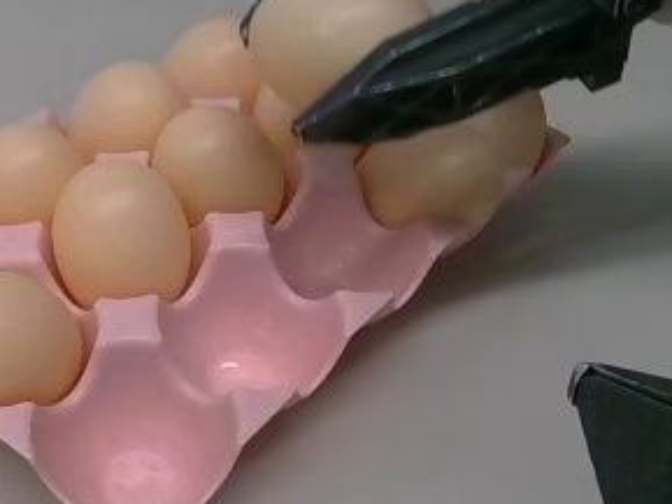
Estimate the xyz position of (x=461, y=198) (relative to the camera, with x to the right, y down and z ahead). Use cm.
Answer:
(3.6, -1.5, 28.3)

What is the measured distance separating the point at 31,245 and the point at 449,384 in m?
0.13

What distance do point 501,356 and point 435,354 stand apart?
0.066ft

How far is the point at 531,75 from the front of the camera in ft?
0.80

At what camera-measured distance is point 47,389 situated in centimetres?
21.6

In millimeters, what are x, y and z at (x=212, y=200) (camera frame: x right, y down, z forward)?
(-36, -14, 265)

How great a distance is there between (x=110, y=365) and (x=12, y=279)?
0.03 metres

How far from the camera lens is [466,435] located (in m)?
0.26

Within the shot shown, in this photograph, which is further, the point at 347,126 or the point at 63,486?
the point at 347,126

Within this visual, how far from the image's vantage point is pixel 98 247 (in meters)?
0.24

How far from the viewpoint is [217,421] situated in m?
0.22

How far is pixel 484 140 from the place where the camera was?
0.965 ft

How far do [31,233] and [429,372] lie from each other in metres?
0.12

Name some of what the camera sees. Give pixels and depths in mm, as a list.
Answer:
- pink carton (210,377): 247 mm

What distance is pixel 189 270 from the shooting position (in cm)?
25.6

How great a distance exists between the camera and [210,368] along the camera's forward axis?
9.79 inches

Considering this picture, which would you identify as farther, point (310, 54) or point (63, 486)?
point (310, 54)
